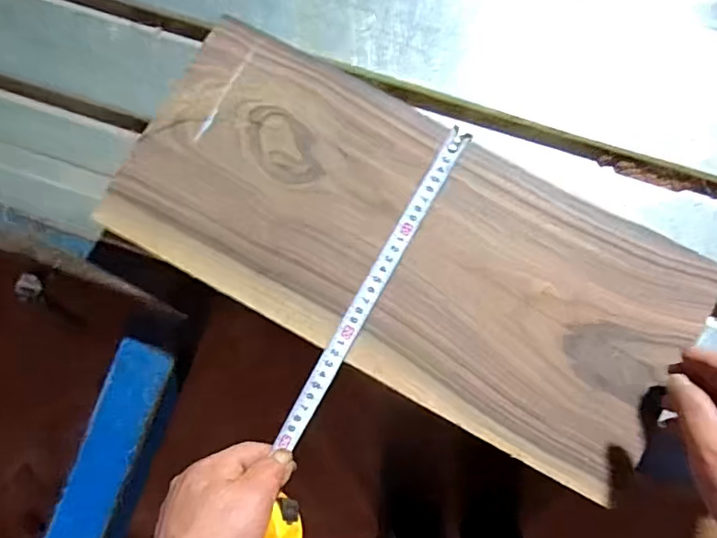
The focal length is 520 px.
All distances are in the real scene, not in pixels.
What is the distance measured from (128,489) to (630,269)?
0.50 meters

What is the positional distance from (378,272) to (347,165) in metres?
0.10

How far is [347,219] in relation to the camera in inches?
17.80

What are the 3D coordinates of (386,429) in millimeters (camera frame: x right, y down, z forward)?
(66, 361, 1137)

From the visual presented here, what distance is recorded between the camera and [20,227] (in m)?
0.53

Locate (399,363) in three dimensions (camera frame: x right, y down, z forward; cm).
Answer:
(3.5, 7.9, 42.2)

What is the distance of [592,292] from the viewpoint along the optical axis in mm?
411

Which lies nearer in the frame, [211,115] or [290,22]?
[211,115]

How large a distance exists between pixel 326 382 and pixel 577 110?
348mm

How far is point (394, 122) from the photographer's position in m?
0.47

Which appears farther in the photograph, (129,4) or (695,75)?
(129,4)

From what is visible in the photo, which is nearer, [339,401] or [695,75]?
[695,75]

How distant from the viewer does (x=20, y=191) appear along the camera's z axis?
1.762 ft

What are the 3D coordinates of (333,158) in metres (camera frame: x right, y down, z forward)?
(-0.019, -0.093, 0.466)

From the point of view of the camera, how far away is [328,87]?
0.48 meters

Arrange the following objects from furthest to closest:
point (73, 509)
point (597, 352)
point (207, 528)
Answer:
point (73, 509), point (597, 352), point (207, 528)

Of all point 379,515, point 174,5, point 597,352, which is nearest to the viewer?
point 597,352

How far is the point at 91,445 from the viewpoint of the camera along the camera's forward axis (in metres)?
0.51

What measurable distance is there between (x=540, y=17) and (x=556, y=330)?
0.31 m

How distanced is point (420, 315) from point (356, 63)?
260mm

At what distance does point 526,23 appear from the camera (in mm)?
514

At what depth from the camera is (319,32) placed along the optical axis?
53.3 cm

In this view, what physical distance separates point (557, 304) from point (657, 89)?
244mm
